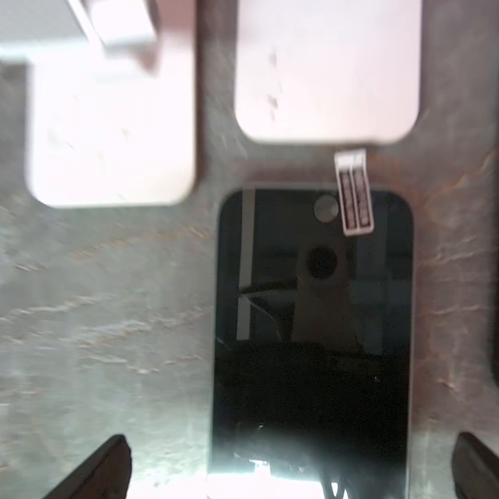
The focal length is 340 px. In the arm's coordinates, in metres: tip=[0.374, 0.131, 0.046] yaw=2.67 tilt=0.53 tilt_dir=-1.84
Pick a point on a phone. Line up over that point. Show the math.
Phone: pixel (307, 476)
Where the gripper would land: (291, 415)
Offset right in the image ~ 0.006 m
Offset up in the image ~ -0.020 m
Image right, in the arm's axes = (cos(yaw), sin(yaw)) = (cos(2.67), sin(2.67)) = (-0.891, 0.454)
Image up, in the arm's axes = (-sin(yaw), cos(yaw)) = (-0.454, -0.891)
Move = offset right * image right + offset up * image up = 0.006 * (-0.891, 0.454) + (-0.020) * (-0.454, -0.891) = (0.004, 0.021) m
Target = tip + move = (0.374, 0.131) + (0.004, 0.021) = (0.378, 0.152) m
Distance to move = sqrt(0.004**2 + 0.021**2) = 0.021 m
Already lined up (within 0.02 m)? 0.021 >= 0.02, so no
